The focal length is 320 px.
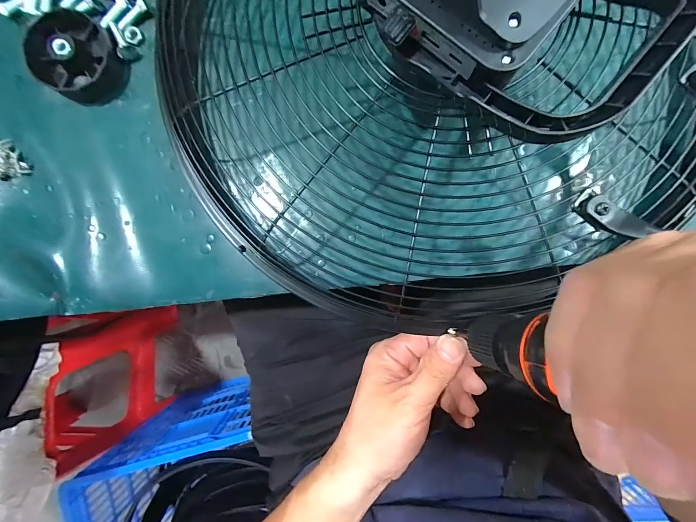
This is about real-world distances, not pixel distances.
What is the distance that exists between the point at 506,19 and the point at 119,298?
35.5cm

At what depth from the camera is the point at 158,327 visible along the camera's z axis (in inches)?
36.82

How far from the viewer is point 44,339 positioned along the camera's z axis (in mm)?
596

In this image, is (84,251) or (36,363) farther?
(36,363)

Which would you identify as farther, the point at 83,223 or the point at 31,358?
the point at 31,358

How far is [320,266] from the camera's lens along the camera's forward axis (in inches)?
11.35

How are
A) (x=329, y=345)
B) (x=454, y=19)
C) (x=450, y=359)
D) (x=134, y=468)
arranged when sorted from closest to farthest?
(x=454, y=19) → (x=450, y=359) → (x=329, y=345) → (x=134, y=468)

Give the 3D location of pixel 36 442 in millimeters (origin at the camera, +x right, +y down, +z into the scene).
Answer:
(-577, 337, 622)

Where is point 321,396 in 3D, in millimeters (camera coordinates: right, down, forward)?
(-30, 160, 387)

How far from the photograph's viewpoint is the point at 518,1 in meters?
0.164

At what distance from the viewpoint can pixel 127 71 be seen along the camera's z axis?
0.291 m

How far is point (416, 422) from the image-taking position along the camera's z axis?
0.783ft

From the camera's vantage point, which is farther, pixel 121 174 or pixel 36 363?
pixel 36 363

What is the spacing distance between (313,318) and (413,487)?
0.639 ft

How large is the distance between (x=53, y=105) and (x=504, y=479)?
51.4cm

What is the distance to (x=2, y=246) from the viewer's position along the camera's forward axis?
0.306 m

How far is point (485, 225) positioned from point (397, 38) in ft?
0.532

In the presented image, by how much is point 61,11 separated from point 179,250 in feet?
0.716

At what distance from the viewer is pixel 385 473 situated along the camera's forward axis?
0.809 ft

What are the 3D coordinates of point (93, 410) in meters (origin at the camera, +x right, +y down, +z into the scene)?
(-0.773, 0.454, 1.015)

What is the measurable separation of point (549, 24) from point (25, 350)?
31.24 inches

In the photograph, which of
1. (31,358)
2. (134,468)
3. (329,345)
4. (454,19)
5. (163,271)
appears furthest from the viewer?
(134,468)

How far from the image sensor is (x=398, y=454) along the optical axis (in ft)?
0.782
